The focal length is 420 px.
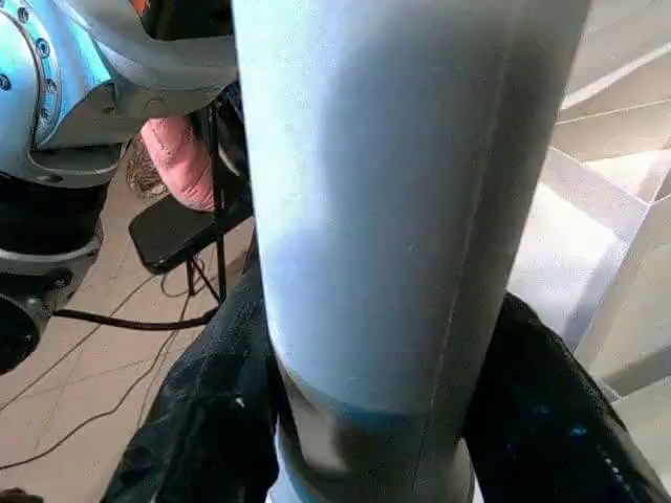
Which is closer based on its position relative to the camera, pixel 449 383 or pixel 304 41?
pixel 304 41

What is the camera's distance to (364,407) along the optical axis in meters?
0.067

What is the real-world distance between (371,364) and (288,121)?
0.118 feet

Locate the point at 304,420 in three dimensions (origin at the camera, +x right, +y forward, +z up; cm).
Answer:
(-0.5, 7.5, -3.0)

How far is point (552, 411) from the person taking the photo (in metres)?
0.062

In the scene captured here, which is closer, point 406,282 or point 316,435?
point 406,282

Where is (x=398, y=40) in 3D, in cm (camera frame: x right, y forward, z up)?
(0.6, 3.9, 2.1)

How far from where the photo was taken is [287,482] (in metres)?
0.088

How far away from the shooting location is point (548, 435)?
6.1 centimetres

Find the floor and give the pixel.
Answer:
[94,367]

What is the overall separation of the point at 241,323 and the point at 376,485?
0.040 metres

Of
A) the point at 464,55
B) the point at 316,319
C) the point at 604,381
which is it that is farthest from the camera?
the point at 604,381

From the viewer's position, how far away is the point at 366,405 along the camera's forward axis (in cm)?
6.6

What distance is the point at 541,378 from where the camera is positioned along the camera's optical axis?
0.217 feet

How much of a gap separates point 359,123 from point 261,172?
0.016 metres

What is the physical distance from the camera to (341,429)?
0.071 meters

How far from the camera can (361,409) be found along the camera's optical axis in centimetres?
6.7
